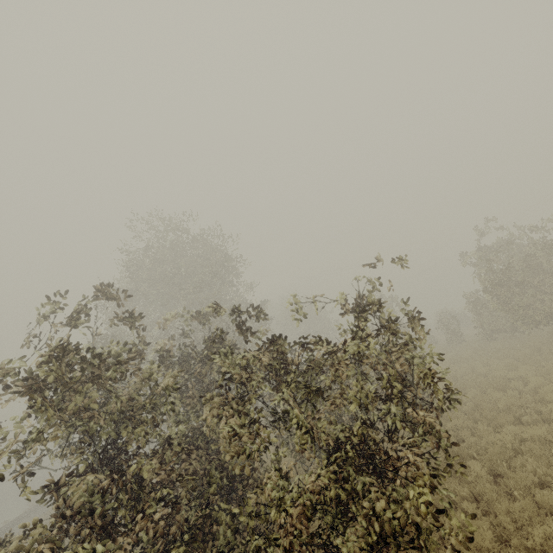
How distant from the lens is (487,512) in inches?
246

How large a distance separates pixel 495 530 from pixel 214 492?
564 centimetres

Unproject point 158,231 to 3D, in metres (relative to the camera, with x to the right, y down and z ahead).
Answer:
(-7.92, -3.05, 18.58)

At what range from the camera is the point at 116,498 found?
493cm

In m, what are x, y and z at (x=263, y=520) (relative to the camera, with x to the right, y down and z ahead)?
(-0.21, 4.03, 4.57)

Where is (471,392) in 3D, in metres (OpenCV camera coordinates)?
(8.69, 5.18, 12.34)

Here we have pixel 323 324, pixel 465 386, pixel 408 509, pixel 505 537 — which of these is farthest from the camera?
pixel 323 324

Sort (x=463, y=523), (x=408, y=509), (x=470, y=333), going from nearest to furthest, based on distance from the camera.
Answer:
(x=408, y=509) < (x=463, y=523) < (x=470, y=333)

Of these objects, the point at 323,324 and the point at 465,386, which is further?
the point at 323,324

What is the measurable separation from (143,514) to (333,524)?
10.9 ft

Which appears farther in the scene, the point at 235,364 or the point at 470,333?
the point at 470,333

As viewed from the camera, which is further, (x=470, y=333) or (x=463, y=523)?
(x=470, y=333)

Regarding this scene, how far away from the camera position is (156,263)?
65.0ft

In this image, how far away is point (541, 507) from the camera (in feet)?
18.7

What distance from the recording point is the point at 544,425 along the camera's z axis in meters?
8.10

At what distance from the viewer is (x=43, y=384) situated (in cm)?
496

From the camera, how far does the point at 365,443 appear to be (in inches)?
181

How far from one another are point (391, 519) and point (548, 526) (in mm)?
3622

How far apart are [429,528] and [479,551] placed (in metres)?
2.40

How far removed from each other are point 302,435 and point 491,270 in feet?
53.6

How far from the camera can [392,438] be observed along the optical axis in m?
5.49

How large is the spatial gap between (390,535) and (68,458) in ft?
23.2

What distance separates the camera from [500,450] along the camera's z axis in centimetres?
741
